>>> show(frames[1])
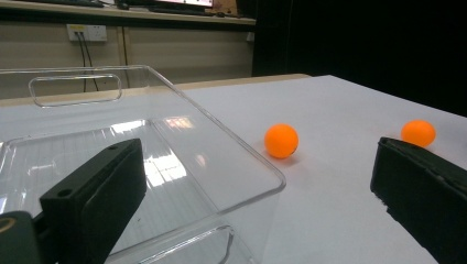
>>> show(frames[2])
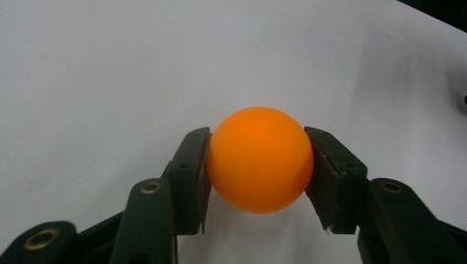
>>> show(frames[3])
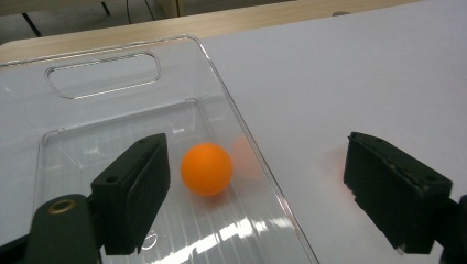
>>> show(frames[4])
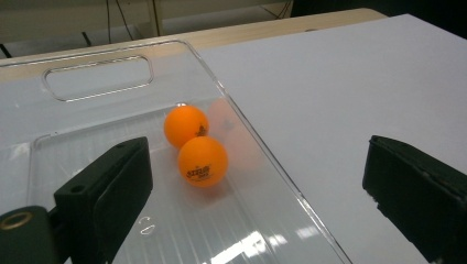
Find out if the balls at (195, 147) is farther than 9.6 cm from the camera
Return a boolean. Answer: true
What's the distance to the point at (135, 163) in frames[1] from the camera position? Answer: Around 8 cm.
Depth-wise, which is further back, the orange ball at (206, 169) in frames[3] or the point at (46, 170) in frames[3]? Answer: I think the point at (46, 170) in frames[3].
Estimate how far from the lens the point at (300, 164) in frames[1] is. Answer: About 28 cm from the camera.
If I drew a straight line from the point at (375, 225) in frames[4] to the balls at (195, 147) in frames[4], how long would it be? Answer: About 16 cm apart.
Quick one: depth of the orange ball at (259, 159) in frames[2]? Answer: Close to 7 cm.
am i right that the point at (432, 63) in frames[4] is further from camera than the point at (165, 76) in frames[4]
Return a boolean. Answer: true
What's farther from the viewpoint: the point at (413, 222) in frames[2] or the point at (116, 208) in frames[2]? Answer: It would be the point at (116, 208) in frames[2].
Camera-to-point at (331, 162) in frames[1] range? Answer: 29 cm from the camera.
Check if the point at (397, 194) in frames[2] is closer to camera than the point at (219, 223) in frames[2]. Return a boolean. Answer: true
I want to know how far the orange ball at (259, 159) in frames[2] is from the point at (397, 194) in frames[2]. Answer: It comes to 4 cm.
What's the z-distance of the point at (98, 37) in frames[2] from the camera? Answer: I'd estimate 16 cm.
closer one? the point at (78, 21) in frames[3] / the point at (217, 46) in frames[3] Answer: The nearer one is the point at (217, 46) in frames[3].
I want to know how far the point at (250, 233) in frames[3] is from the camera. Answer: I'd estimate 19 cm.
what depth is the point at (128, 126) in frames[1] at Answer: Somewhere near 32 cm.
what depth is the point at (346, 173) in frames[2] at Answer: Estimated at 6 cm.
